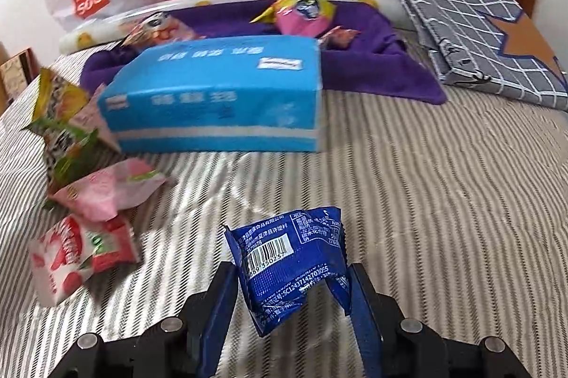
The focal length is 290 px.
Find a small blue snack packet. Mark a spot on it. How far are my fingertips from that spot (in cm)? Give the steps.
Where the fingertips would meet: pixel (293, 276), depth: about 12.9 cm
Small blue snack packet: pixel (281, 255), depth: about 10.7 cm
Forward = object depth - fingertip depth = 10.7 - 12.9 = -2.2 cm
Right of the fingertips: about -0.5 cm
Down from the fingertips: about -1.5 cm
Distance = sqrt(forward^2 + right^2 + down^2) = sqrt((-2.2)^2 + (-0.5)^2 + (-1.5)^2) = 2.7 cm
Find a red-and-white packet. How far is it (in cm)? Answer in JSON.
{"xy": [79, 249], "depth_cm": 12.8}
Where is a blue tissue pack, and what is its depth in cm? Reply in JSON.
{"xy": [247, 92], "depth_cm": 16.1}
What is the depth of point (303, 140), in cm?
19.0
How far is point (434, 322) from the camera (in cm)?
12.8
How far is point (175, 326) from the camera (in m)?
0.070
